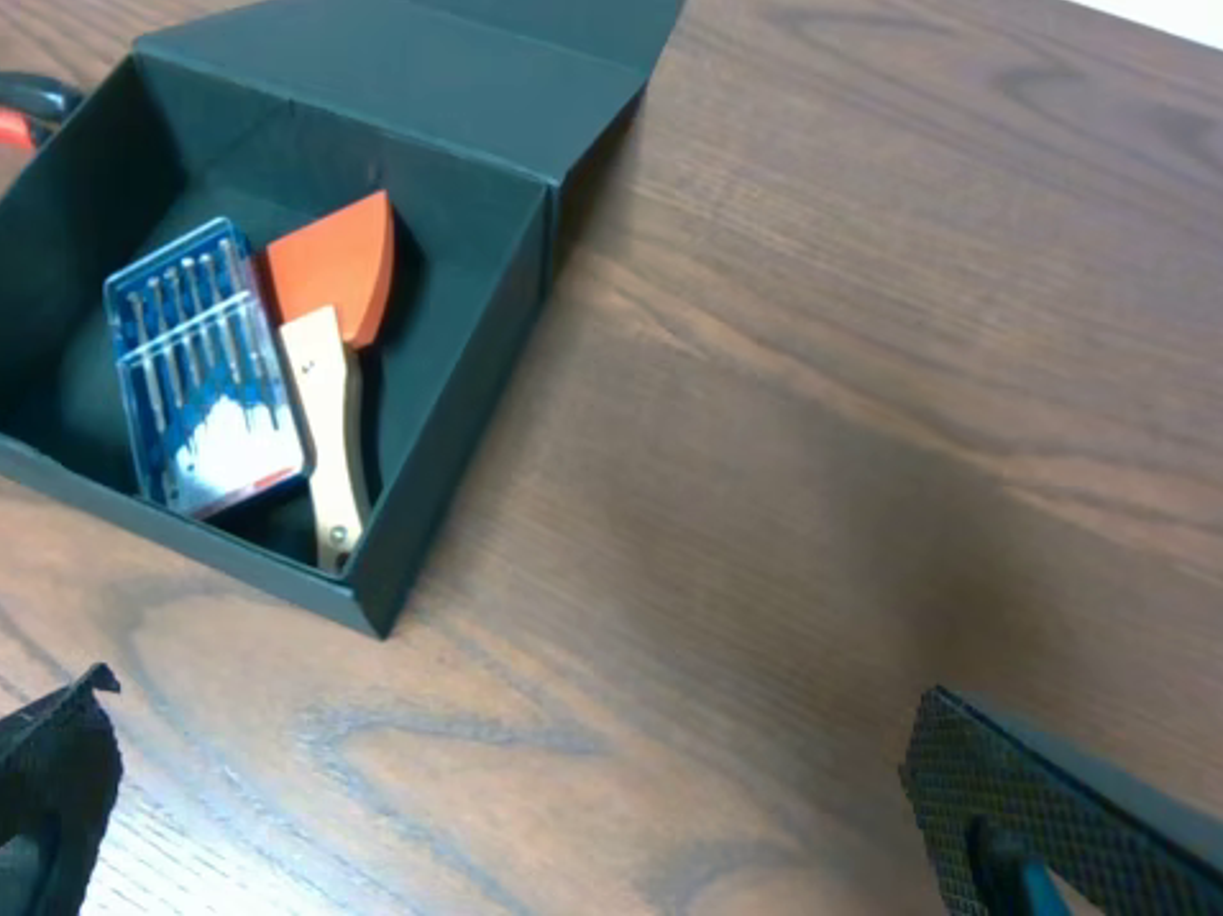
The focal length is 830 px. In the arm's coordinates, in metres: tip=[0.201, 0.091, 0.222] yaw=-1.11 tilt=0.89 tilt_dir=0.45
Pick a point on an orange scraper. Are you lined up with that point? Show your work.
Orange scraper: at (326, 259)
Where the gripper would land if it went straight down: (497, 832)
Gap right in the image ≈ -0.078 m
Gap up in the image ≈ 0.232 m
Image right, in the arm's axes = (cos(yaw), sin(yaw)) = (cos(-1.11), sin(-1.11)) = (0.445, -0.896)
Image up, in the arm's axes = (-sin(yaw), cos(yaw)) = (0.896, 0.445)
Move = gap right * image right + gap up * image up = -0.078 * (0.445, -0.896) + 0.232 * (0.896, 0.445) = (0.173, 0.173) m
Goal = tip + move = (0.201, 0.091) + (0.173, 0.173) = (0.374, 0.264) m
Length of the move = sqrt(0.173^2 + 0.173^2) = 0.245 m
Lined up (within 0.02 m)? 0.245 >= 0.02, so no
